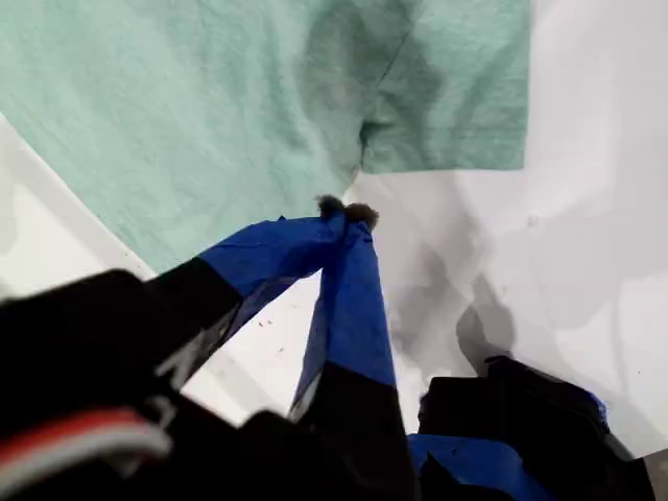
Compute the depth of the spot at column 616, row 31 in camera coordinates. Report lengths in cm. Roughly is fine. Don't use digits. Twenty-three centimetres
The sleeve at column 444, row 116 or the spot at column 476, row 358: which one is farther away from the camera? The spot at column 476, row 358
Give me the depth of the spot at column 164, row 239. Report lengths in cm. Roughly is fine. Don't use digits. Thirty-seven centimetres
Distance of the spot at column 541, row 295 from camera < 52 centimetres? (Y/N) Y
Identify whichever of the spot at column 166, row 114 and the spot at column 91, row 215 lies farther from the camera. The spot at column 91, row 215
What is the Euclidean distance between the spot at column 91, row 215 and the sleeve at column 444, row 116? Report lengths in cm. Roughly is fine. Don't use digits. Twenty-seven centimetres
